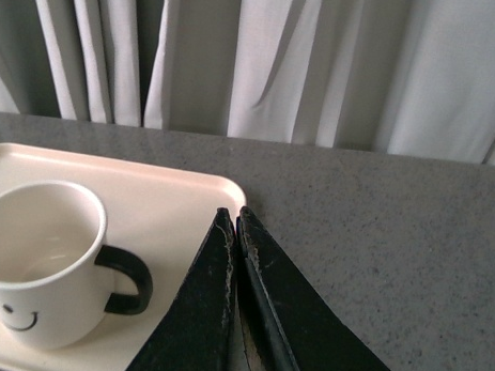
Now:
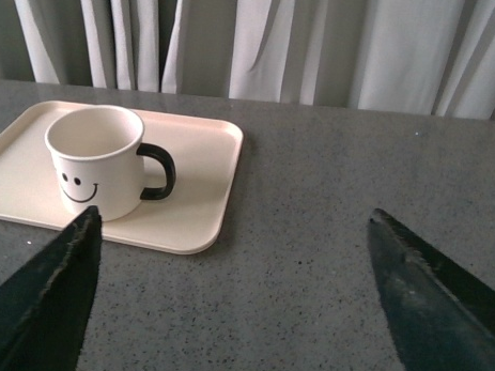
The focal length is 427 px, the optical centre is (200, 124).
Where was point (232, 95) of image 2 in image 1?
[232, 133]
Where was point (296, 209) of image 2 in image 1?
hidden
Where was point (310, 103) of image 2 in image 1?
[330, 145]
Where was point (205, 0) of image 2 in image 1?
[198, 17]
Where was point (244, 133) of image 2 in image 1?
[246, 193]
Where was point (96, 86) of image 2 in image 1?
[65, 117]
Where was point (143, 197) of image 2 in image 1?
[108, 310]
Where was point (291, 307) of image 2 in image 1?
out of view
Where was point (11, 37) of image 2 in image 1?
out of view
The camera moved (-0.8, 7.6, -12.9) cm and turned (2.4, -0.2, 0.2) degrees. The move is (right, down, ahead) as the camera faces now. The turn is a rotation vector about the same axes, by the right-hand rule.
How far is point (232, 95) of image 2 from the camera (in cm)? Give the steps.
Same point in image 1: (232, 133)
Lens distortion: small
With the camera's turn undone = (232, 133) rotated by (-2.4, 0.2, -0.2) degrees = (234, 151)
Disparity in y = 151 − 95 = 56 px
Pixels from centre = 151 − 124 = 27 px
Depth = (focal length × move down − pixels from centre × move ahead) / disparity = (427 × 7.6 − 27 × (-12.9)) / 56 = (3245.2 − (-348.3)) / 56 = 3593.5 / 56 = 64.2 cm
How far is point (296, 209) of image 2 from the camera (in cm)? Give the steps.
Same point in image 1: hidden, so can't triangulate
Depth by eye ≈ 44.5 cm
